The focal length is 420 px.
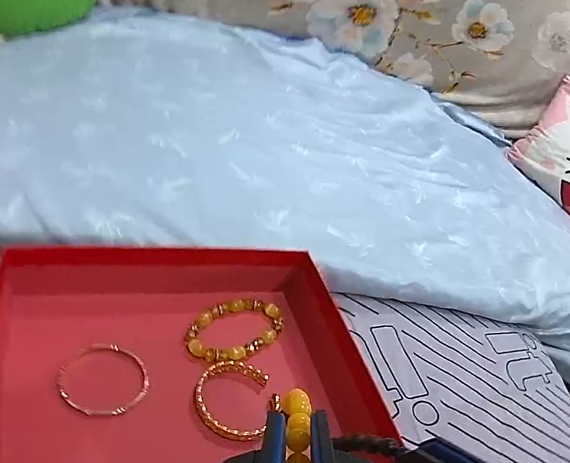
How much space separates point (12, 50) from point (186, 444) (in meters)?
0.693

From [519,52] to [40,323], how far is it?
3.981 feet

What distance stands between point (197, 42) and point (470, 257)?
2.199ft

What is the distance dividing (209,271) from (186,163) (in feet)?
0.476

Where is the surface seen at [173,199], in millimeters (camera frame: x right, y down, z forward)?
(-97, -30, 360)

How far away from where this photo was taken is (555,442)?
1.036 ft

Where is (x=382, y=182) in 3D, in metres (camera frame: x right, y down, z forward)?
(0.126, -0.067, 0.540)

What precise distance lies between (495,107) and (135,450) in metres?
1.211

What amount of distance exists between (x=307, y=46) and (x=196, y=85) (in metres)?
0.453

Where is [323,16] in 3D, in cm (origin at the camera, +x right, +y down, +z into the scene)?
(8.8, -54.0, 94.6)

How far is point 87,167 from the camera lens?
1.169 feet

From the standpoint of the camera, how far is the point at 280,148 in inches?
20.07

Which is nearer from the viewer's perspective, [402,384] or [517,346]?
[402,384]

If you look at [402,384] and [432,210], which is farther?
[432,210]

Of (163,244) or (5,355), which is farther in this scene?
(163,244)

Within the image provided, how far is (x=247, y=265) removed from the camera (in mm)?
327

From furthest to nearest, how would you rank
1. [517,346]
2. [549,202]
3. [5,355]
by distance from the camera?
1. [549,202]
2. [517,346]
3. [5,355]

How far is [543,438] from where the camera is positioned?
0.317m

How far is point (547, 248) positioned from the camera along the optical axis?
2.060 feet

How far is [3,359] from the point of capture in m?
0.221

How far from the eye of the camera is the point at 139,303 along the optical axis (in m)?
0.301

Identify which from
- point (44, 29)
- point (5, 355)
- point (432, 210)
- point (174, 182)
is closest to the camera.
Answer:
point (5, 355)

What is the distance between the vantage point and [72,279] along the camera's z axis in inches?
10.95
